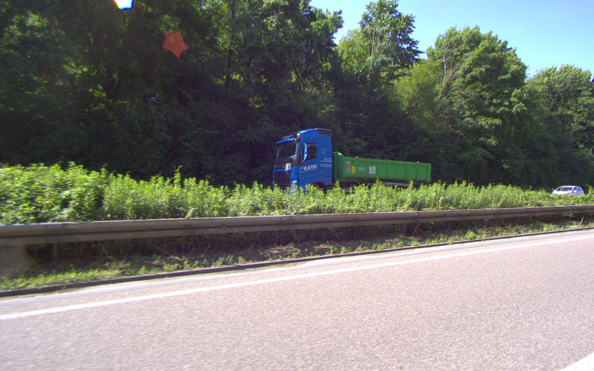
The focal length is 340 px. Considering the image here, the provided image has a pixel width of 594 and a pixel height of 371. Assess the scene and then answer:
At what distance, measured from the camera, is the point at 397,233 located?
30.1 feet

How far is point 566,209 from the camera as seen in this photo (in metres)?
13.9

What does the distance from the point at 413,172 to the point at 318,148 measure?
19.2ft

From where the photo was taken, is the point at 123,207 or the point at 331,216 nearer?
the point at 123,207

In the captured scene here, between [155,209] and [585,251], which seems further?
[585,251]

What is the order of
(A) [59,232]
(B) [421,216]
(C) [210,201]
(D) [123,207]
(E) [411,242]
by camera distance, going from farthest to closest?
(B) [421,216] > (E) [411,242] > (C) [210,201] > (D) [123,207] > (A) [59,232]

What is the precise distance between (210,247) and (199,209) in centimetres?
80

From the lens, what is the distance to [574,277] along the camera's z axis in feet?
18.5

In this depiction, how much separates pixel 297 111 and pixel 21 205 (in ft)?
76.9

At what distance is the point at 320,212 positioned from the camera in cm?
811

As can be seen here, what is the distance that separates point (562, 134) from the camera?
53221 mm

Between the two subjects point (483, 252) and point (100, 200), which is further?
point (483, 252)

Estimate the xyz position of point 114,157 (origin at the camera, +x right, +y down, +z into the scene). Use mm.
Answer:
(-10947, -1600, 20711)

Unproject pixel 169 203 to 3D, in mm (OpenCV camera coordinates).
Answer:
(-2456, 333, 6657)

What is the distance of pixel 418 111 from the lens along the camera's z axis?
108 feet

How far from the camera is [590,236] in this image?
10556 millimetres

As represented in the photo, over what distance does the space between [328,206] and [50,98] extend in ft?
57.0

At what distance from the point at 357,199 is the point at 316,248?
2.23m

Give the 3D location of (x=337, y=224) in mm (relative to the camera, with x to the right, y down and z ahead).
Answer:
(933, 864, 8014)

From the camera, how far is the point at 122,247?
626 cm

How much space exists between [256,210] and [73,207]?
3.44m

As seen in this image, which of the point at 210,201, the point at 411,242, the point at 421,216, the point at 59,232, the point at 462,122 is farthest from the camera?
the point at 462,122

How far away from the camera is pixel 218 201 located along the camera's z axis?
286 inches
